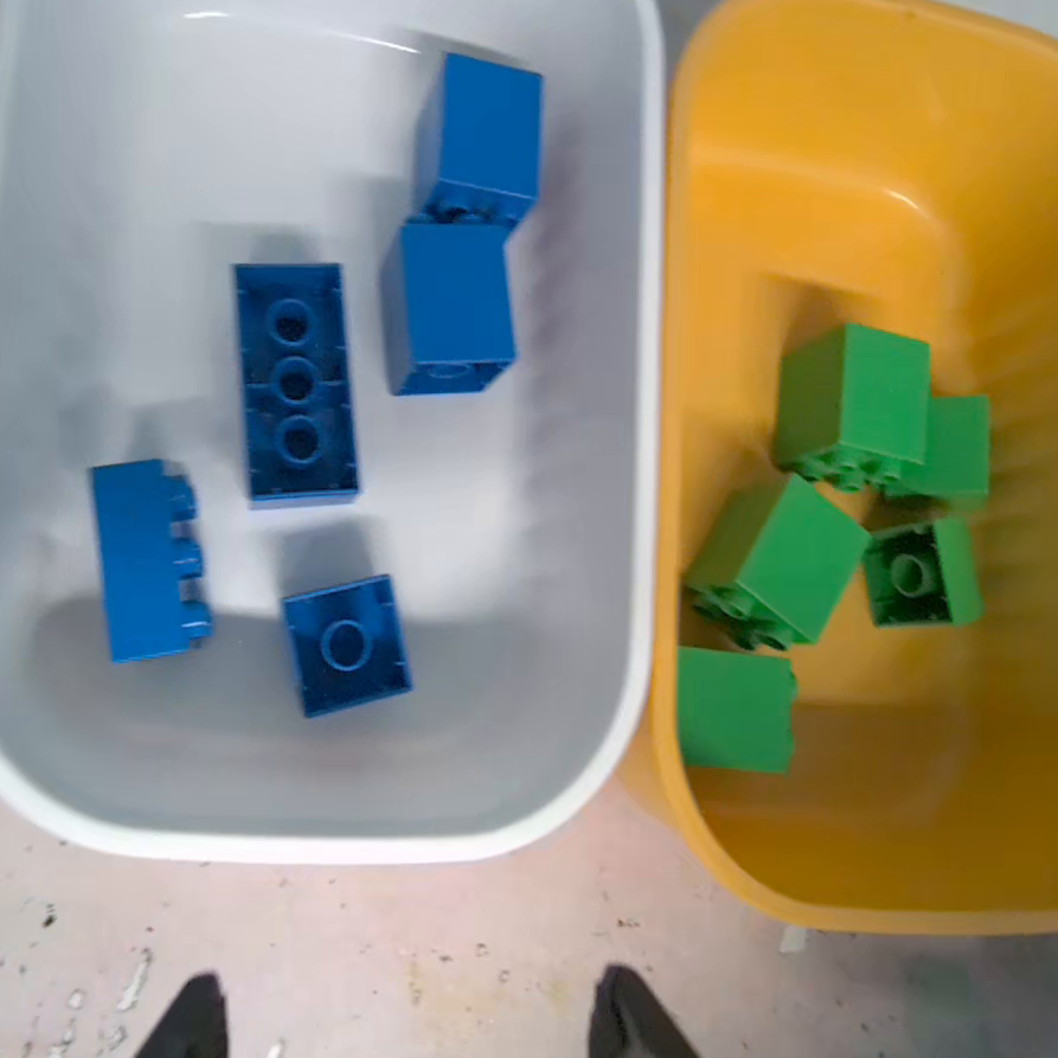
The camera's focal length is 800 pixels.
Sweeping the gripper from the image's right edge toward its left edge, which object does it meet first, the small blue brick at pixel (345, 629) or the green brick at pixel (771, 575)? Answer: The green brick
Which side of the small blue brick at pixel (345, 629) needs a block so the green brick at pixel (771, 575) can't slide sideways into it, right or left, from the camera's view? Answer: Right
